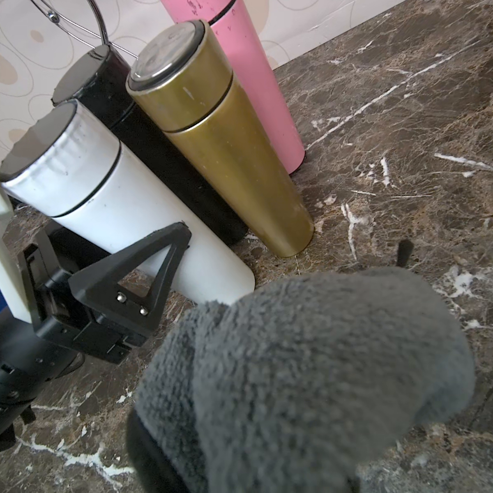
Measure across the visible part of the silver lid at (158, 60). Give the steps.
True size ≈ 5.1 cm
Endpoints: (135, 82), (201, 22)
Size in the image = √((201 − 135)² + (82 − 22)²) = 89 px
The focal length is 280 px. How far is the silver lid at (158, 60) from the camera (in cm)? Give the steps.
Distance from the camera = focal length × true size ÷ size in the image = 280 × 5.1 ÷ 89 = 16.0 cm
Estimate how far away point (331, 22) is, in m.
0.495
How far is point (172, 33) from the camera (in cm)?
17.2
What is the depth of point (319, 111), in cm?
41.6
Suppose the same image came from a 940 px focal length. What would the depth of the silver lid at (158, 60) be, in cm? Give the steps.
Distance from the camera = focal length × true size ÷ size in the image = 940 × 5.1 ÷ 89 = 53.9 cm
